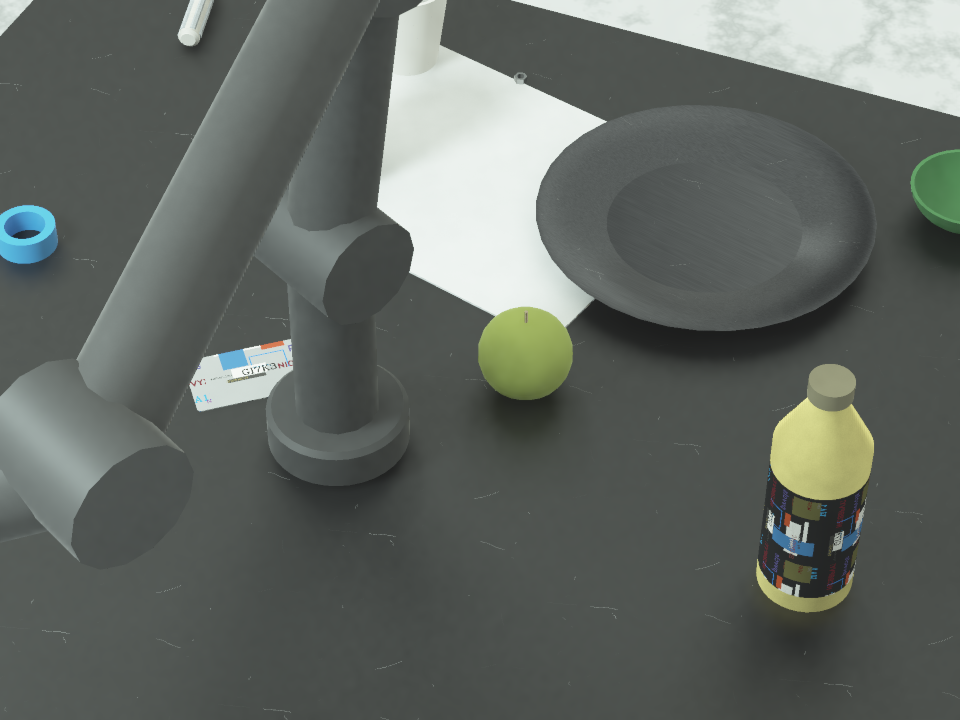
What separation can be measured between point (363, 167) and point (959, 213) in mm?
587

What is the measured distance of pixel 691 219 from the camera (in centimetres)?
198.0

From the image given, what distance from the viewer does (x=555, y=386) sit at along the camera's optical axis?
1824 millimetres

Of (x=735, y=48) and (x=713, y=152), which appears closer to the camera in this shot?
(x=713, y=152)

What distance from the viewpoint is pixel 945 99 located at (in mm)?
3432

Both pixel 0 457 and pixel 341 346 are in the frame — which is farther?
pixel 341 346

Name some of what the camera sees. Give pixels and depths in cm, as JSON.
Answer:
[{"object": "card", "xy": [240, 375], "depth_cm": 186.3}, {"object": "bottle", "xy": [815, 496], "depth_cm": 162.3}]

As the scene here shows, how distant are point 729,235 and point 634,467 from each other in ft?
0.84

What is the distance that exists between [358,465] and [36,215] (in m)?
0.38

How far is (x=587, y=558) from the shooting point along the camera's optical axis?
5.704 feet

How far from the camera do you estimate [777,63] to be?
348.7 cm

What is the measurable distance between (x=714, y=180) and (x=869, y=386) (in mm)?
247

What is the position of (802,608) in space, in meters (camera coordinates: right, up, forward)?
(0.219, -0.169, 1.703)

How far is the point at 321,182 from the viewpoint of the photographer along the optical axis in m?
1.62

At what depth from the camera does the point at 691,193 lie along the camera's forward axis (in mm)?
2002

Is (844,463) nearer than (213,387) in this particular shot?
Yes

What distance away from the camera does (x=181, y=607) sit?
1706 millimetres

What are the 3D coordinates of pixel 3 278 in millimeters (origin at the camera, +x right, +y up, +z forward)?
(-368, 63, 1938)
